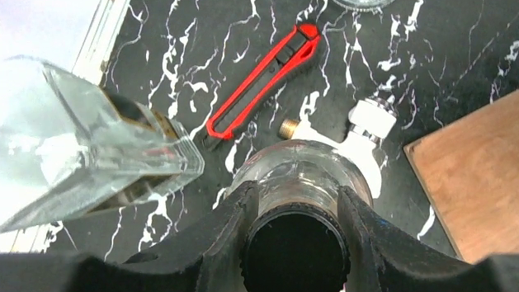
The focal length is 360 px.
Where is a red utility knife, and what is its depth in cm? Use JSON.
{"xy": [288, 58], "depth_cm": 33.3}
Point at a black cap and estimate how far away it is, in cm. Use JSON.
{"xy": [295, 265], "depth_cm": 10.1}
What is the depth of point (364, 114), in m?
0.317
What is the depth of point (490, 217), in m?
0.327
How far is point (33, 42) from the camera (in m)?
0.315
